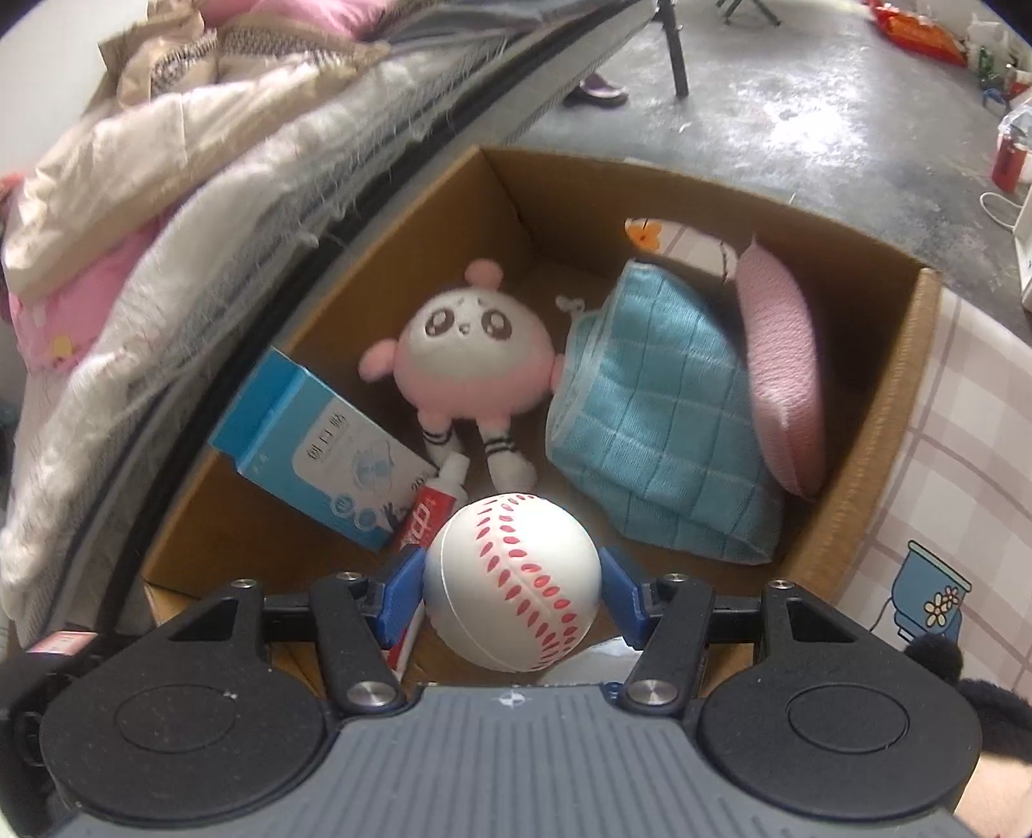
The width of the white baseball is 0.046 m.
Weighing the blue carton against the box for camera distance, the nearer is the box.
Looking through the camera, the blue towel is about 0.244 m away.
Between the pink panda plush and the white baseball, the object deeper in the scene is the pink panda plush.
